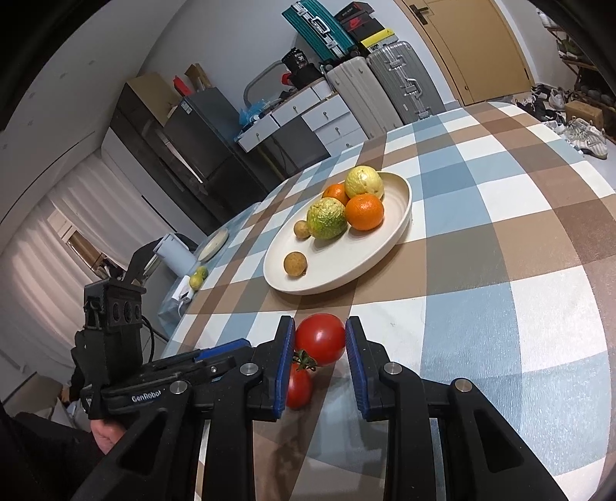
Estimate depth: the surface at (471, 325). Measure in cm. 12.7
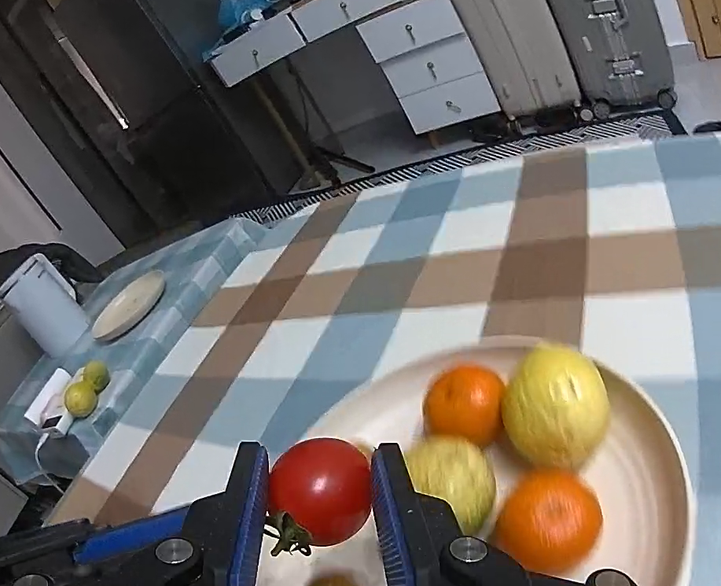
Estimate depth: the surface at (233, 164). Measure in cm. 208.5
